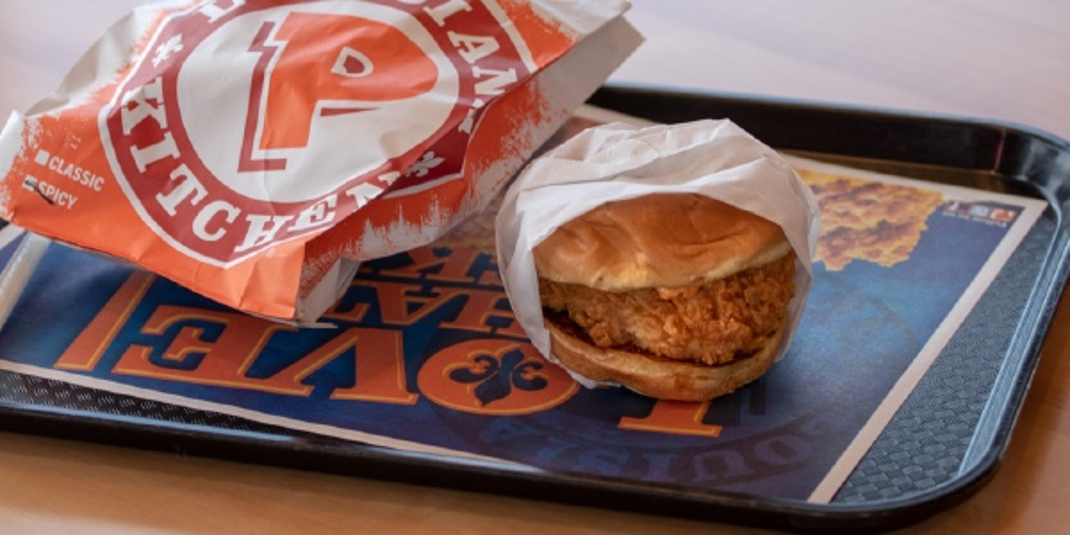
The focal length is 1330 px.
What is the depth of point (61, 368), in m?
0.610
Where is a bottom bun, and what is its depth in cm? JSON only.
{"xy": [660, 368], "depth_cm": 56.6}
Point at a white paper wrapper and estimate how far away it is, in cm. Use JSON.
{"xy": [650, 173], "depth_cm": 58.0}
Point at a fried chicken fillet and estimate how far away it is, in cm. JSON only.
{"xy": [667, 295], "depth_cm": 55.1}
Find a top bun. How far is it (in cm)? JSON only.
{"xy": [658, 243], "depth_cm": 55.3}
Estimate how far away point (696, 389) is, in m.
0.570
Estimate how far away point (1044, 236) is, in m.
0.670
